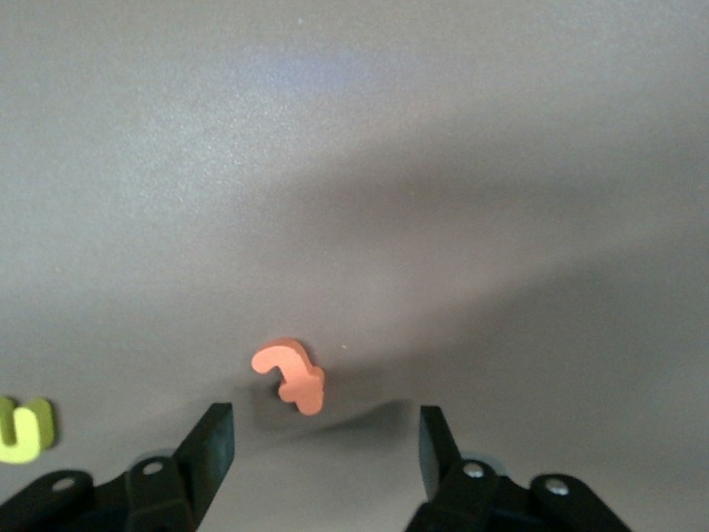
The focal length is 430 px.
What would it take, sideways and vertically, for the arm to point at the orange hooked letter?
1.3 cm left, 2.1 cm up
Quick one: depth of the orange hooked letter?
15.5 cm
